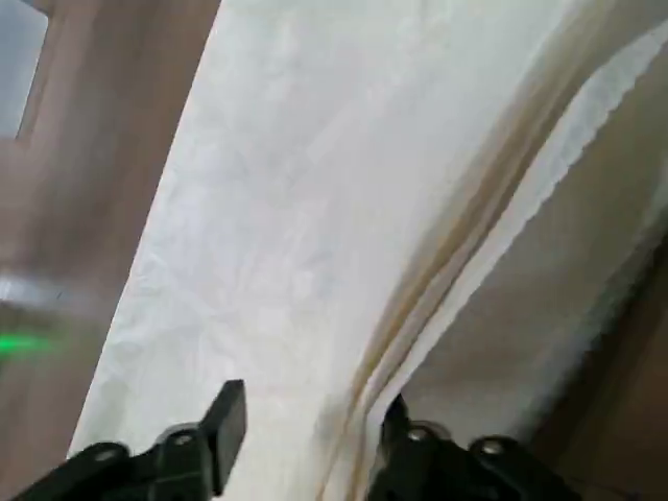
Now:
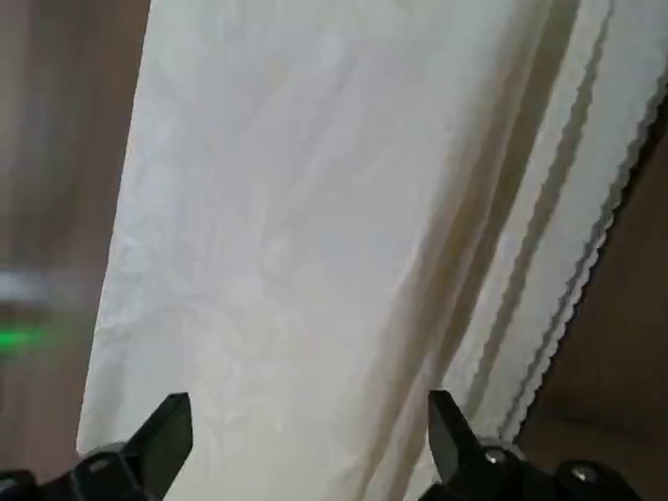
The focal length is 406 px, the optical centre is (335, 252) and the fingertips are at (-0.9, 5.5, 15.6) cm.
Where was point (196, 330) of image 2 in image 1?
[212, 351]
